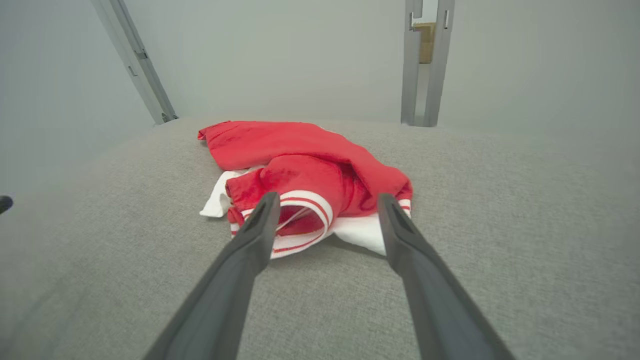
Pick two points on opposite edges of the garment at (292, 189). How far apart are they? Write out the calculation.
True span ≈ 21.6 cm
Edges: (214, 189), (412, 189)
Apparent span = 412 − 214 = 198 px
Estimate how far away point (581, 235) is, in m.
0.186
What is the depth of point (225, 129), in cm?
35.4
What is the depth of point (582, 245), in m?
0.179
